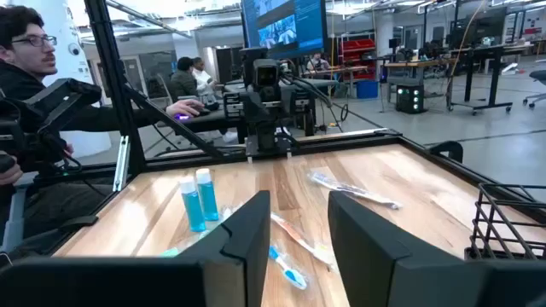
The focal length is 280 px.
<question>how far ahead of the gripper tips is the toothbrush located at <294, 277> along its axis</question>
<answer>163 mm</answer>
<question>How far is the white-capped blue bottle located at <206, 186> beyond where the jaws currently end, along the gripper axis?</question>
<answer>285 mm</answer>
<question>How far do I need to slide sideways to line up with the white-capped blue bottle located at <206, 186>?</question>
<answer>left by 115 mm</answer>
